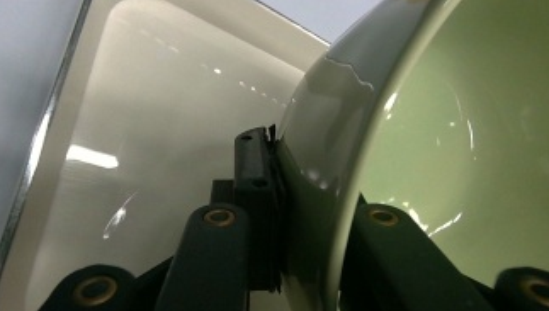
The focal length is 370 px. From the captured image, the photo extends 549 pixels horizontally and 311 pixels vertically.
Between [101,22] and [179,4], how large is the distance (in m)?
0.04

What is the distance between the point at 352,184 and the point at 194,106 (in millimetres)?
89

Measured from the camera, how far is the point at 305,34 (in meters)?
0.17

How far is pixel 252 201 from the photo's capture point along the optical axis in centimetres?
7.9

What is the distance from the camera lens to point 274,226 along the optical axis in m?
0.08

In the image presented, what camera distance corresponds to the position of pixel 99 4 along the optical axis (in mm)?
119

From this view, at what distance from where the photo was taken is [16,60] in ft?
0.34

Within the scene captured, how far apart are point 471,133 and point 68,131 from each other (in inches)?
5.77

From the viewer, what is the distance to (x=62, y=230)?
0.318 feet

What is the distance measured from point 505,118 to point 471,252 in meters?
0.06

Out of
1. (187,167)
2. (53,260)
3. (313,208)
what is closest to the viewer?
(313,208)

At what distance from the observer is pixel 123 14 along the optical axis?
0.429 feet

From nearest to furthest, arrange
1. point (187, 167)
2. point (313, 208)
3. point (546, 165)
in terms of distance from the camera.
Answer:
point (313, 208) < point (187, 167) < point (546, 165)

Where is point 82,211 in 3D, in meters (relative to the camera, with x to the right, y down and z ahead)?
(-0.055, 0.016, 0.102)

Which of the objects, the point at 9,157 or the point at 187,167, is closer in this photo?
the point at 9,157

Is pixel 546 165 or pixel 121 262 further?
pixel 546 165

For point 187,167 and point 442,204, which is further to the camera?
point 442,204

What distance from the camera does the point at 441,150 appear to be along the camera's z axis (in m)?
0.15

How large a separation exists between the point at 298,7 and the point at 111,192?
150 mm

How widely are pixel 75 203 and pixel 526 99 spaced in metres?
0.15

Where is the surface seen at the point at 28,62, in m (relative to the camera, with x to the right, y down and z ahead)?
(-0.076, -0.029, 0.107)

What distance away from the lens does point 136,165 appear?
0.12 meters

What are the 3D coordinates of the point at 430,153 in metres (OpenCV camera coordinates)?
(0.062, -0.001, 0.151)
